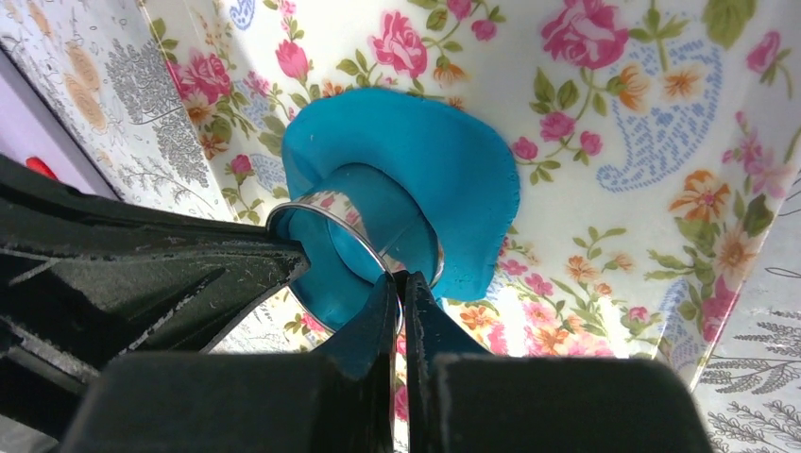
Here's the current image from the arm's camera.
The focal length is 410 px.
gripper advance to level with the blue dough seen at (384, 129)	1.4 in
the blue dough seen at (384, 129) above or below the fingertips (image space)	above
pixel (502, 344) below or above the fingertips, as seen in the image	below
